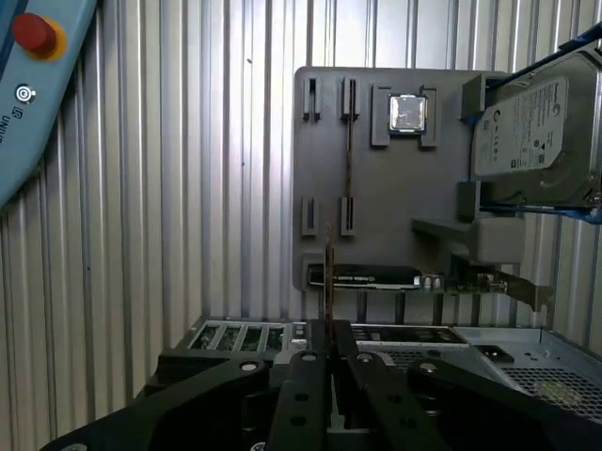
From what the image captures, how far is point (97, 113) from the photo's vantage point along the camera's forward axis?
35.3 centimetres

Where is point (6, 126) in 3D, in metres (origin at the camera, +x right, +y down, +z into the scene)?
(-0.258, -0.090, 0.320)

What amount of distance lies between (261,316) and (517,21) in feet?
1.25

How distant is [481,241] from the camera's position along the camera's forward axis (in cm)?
22.9

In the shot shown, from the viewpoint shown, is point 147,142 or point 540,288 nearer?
point 540,288

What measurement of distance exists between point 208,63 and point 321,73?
0.355 feet

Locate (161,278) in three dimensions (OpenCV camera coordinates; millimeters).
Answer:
(-140, 49, 370)

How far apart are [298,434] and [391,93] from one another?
0.33 metres

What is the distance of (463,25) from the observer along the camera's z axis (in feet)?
1.16

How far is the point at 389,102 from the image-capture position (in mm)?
339

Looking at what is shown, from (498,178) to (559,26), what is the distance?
0.18 meters

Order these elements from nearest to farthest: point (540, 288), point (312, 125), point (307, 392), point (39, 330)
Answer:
point (307, 392) < point (540, 288) < point (312, 125) < point (39, 330)

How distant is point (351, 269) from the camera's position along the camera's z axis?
1.013 feet

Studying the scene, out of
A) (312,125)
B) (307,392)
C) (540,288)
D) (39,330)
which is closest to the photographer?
(307,392)

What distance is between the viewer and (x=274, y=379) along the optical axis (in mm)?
113

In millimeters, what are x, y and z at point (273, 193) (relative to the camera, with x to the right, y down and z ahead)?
(-28, -36, 364)

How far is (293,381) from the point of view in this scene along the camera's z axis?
3.91 inches

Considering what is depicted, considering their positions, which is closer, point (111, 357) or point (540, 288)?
point (540, 288)

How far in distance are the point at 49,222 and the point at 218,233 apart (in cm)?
16.7

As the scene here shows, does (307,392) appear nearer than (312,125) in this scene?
Yes

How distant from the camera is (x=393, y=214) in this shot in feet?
1.18

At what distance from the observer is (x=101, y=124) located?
1.167 feet

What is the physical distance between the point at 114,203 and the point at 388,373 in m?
0.34
